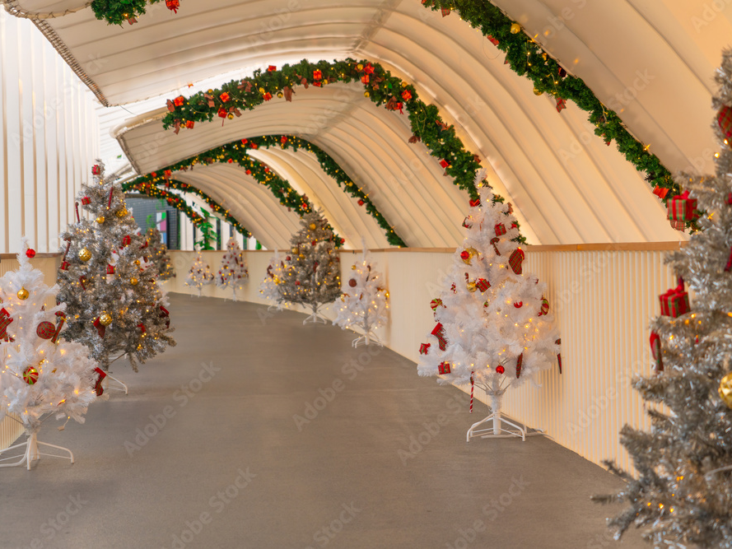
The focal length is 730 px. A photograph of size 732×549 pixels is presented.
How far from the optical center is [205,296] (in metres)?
28.4

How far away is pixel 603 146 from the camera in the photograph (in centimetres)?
801

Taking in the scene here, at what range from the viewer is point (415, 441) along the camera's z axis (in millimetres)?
5864

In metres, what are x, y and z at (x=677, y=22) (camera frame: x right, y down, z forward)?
(2.43, -1.97, 5.68)

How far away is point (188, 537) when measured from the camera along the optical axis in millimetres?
3851

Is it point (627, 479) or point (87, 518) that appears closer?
point (627, 479)

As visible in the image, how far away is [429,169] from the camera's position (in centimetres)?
1204

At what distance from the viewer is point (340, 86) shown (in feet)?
36.9

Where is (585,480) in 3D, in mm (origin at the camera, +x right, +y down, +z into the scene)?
(1418, 1332, 4723)

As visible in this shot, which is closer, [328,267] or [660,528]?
[660,528]

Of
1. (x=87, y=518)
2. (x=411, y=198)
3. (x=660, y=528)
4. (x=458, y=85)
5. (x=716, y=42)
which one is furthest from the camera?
(x=411, y=198)

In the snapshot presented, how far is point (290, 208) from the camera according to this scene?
18.6 meters

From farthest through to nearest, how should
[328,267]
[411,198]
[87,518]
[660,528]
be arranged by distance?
[328,267] → [411,198] → [87,518] → [660,528]

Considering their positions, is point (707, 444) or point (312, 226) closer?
point (707, 444)

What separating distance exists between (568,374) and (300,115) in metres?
9.18

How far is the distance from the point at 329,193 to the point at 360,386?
34.5ft

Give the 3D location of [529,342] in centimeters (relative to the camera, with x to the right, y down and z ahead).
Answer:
(128, 53, 569)

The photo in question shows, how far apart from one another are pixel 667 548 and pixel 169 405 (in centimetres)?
587

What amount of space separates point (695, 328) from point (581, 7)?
15.4ft

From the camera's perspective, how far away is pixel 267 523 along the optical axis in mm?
4047

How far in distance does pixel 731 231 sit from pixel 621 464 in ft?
8.58

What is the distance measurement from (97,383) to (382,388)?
3346 millimetres

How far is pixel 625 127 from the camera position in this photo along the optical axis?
696cm
